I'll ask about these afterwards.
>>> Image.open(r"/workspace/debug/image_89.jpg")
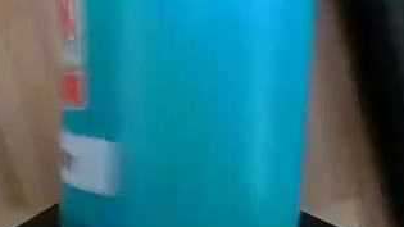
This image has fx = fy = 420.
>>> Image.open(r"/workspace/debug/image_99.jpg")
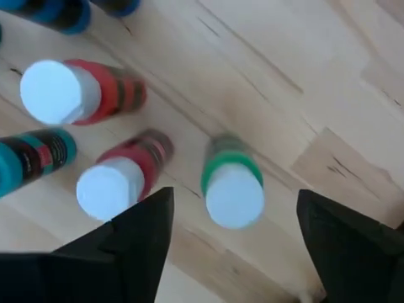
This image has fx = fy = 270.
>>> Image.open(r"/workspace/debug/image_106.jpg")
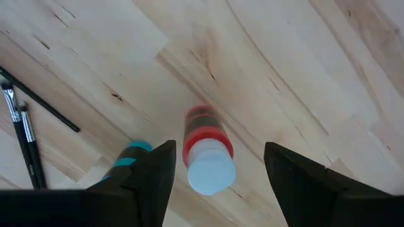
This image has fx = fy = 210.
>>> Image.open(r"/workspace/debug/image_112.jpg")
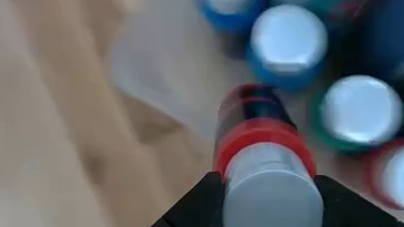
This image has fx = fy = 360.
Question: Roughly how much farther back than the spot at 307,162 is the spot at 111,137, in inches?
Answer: 6.2 inches

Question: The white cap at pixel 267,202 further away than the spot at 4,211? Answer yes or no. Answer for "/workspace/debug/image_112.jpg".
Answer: No

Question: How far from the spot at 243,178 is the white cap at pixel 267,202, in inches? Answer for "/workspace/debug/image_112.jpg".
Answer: 0.3 inches

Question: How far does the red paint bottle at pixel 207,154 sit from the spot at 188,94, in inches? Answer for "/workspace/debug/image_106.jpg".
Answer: 3.9 inches

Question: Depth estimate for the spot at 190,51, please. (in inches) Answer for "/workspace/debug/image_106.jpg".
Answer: 7.4 inches

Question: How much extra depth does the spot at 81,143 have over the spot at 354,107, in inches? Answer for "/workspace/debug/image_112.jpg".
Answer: 5.2 inches

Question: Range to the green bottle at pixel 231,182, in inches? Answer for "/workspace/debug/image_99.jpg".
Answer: 4.9 inches

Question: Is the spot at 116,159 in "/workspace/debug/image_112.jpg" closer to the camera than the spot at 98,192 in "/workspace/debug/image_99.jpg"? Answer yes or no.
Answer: No

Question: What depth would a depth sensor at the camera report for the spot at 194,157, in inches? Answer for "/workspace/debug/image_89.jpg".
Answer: 2.7 inches

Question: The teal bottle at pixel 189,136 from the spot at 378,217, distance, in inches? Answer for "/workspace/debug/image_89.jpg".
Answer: 3.1 inches

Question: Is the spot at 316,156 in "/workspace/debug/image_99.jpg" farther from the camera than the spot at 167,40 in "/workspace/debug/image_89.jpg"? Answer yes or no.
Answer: Yes

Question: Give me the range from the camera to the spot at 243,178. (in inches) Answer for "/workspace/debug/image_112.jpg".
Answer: 3.5 inches

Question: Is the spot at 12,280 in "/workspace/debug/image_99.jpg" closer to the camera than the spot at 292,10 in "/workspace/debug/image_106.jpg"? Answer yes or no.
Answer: Yes

